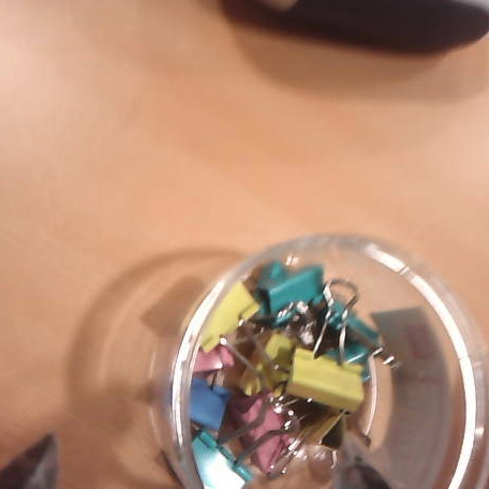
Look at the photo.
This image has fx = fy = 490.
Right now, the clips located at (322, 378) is 8.3 cm from the gripper tips.
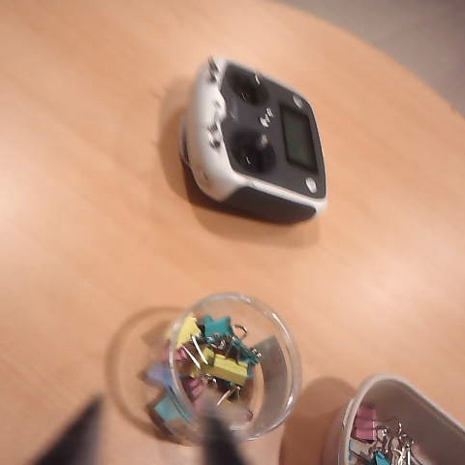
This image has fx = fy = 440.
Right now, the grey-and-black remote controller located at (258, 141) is 37.1 cm from the gripper tips.
